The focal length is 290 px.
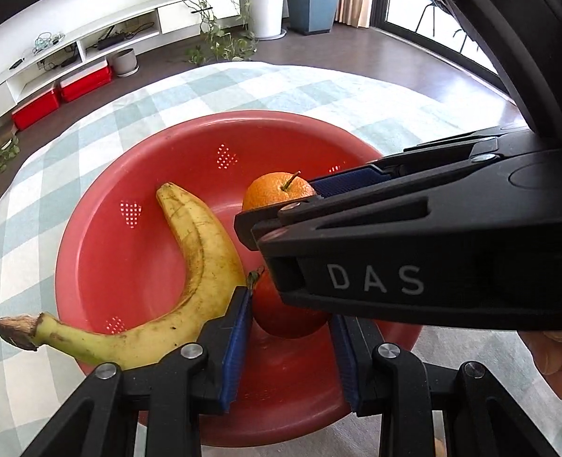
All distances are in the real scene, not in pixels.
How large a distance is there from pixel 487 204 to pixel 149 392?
0.09m

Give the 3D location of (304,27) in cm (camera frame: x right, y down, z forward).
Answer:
(16.1, -147.8, 178.0)

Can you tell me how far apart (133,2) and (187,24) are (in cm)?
50.6

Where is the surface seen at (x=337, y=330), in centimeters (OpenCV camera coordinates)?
(1.9, 3.5, 9.4)

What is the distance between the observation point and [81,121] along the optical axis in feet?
1.00

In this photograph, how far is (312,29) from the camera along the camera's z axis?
1780 millimetres

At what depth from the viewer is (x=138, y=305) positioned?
154mm

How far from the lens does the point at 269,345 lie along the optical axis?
0.480 ft

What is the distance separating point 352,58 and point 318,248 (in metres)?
1.89

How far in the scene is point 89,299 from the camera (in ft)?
0.39

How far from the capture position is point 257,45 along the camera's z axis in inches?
65.82

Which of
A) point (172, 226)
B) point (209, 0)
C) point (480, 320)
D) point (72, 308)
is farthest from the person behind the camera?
point (209, 0)

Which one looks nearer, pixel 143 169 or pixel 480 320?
pixel 480 320

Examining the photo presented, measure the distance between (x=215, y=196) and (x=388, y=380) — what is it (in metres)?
0.17

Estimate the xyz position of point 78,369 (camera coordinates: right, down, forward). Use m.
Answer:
(-0.128, 0.089, 0.136)

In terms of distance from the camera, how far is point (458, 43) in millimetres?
1716

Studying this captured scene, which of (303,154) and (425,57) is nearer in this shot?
(303,154)

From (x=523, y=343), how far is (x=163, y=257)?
0.25 m

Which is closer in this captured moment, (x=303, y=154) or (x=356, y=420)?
(x=356, y=420)

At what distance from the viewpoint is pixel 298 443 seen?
0.12 metres

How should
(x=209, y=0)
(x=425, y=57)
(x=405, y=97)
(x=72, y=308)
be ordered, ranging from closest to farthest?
(x=72, y=308) → (x=405, y=97) → (x=209, y=0) → (x=425, y=57)

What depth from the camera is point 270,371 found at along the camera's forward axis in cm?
13.2

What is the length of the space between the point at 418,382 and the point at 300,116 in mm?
170
